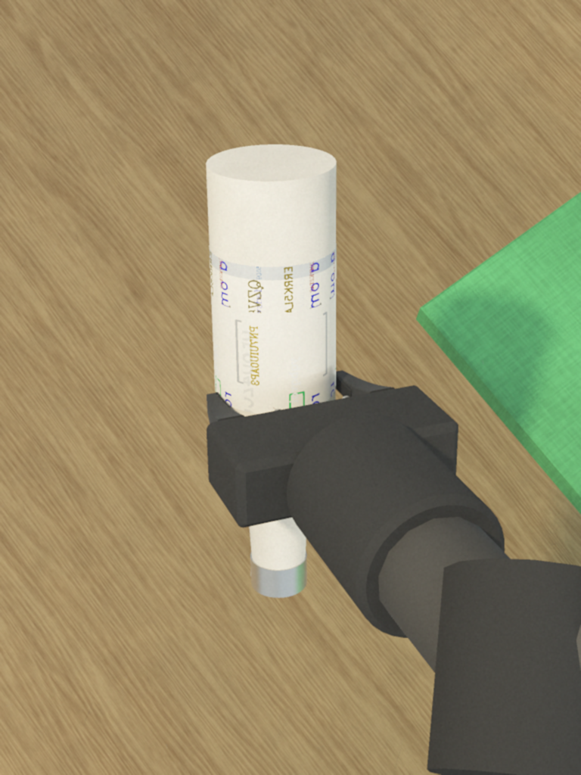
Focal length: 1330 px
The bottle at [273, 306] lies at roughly 0.61 m from the camera.
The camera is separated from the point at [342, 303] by 2.04 m.
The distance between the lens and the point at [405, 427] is 0.57 m.
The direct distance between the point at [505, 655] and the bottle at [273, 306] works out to 0.23 m.
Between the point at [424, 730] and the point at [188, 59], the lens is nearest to the point at [424, 730].
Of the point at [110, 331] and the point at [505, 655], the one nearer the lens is the point at [505, 655].
